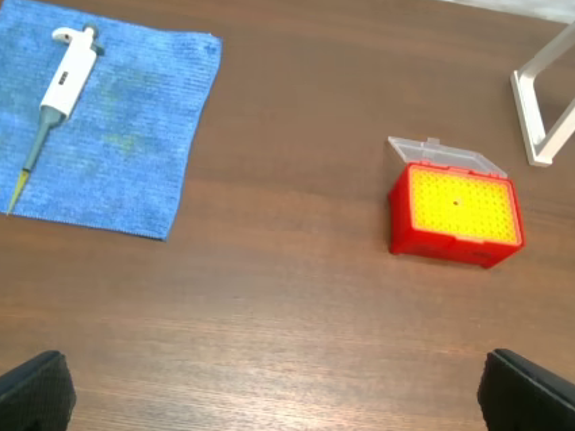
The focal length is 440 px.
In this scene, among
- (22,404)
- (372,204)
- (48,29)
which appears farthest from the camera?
(48,29)

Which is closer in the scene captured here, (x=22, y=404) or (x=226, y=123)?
(x=22, y=404)

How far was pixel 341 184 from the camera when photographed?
53.1 centimetres

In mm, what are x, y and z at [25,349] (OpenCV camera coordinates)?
(-234, 120, 378)

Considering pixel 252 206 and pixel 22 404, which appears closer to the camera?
pixel 22 404

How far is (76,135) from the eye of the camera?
490mm

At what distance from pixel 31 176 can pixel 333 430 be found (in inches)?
15.72

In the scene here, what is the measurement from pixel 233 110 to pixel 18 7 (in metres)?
0.33

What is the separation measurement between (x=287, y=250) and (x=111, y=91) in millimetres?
295

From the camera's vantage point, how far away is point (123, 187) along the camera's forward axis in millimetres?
472

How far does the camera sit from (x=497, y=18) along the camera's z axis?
756mm

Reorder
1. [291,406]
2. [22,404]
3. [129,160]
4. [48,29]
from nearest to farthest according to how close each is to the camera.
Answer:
1. [22,404]
2. [291,406]
3. [129,160]
4. [48,29]

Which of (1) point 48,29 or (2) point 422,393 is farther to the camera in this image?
(1) point 48,29

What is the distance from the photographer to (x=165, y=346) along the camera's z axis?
40.2 centimetres

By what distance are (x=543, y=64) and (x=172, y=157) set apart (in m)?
0.53

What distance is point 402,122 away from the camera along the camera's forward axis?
59.9 cm

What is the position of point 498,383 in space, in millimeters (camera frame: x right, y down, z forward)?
(41, 33, 88)

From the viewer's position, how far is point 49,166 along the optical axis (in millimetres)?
466

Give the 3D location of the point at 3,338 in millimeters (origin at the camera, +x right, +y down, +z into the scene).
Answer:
(-255, 111, 378)

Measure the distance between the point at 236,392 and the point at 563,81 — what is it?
677 mm

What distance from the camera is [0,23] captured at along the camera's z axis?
0.55 m

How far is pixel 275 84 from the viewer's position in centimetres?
59.0

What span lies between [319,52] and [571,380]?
50.6 cm
